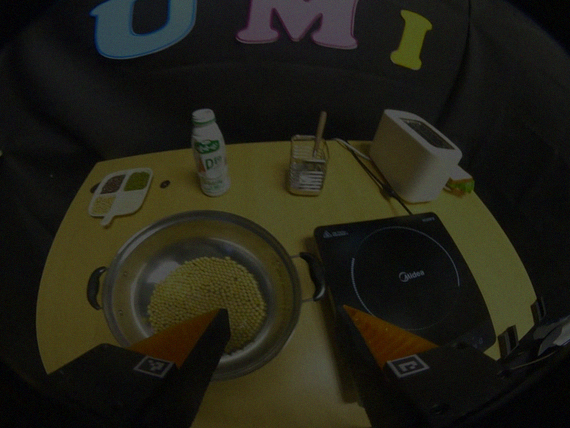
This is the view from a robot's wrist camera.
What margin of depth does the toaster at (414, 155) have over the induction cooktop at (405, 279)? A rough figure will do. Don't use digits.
Four inches.

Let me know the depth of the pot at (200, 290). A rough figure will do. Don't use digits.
Thirteen inches.

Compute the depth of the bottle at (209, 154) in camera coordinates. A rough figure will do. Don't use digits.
Fifteen inches.

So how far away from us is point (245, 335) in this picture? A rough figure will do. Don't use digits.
Eleven inches.

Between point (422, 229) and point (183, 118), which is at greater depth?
Point (183, 118).

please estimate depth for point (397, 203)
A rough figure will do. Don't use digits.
Nineteen inches.

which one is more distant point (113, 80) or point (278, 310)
Point (113, 80).

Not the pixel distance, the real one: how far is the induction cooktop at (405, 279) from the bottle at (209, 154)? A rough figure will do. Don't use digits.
Sixteen inches.

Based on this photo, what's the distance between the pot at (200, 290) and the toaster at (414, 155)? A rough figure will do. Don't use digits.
Nineteen inches.

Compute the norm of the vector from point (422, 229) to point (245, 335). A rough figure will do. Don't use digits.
Fourteen inches.

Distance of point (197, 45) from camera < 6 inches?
Nope.

